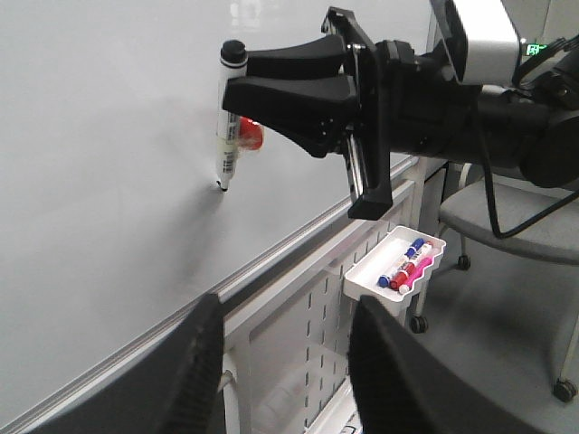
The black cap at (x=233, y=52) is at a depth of 0.236m.
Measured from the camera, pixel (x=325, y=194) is 0.506m away.
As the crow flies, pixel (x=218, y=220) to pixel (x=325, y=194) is 0.178m.
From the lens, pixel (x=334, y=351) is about 0.656m away.
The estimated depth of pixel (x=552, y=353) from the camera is 1.463m.
